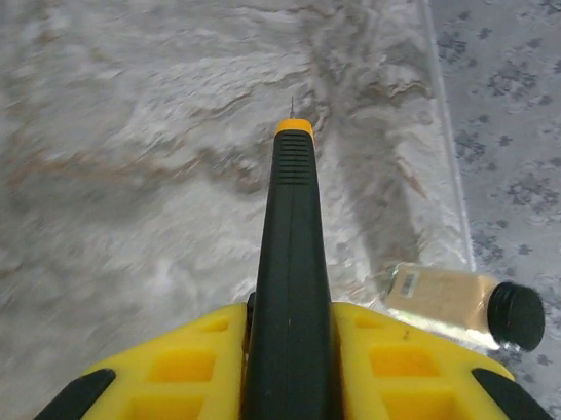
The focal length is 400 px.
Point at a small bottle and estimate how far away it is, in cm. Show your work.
Position in the image: (475, 309)
Endpoints: (393, 284), (543, 328)
Apparent size = sqrt((543 - 393)^2 + (328 - 284)^2) = 156 px
Physical size ≈ 10.7 cm
Depth = focal length * physical size / apparent size = 400 * 10.7 / 156 = 27.4 cm
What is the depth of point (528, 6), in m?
0.38
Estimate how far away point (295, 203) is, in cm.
9.4
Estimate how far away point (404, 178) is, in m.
0.36
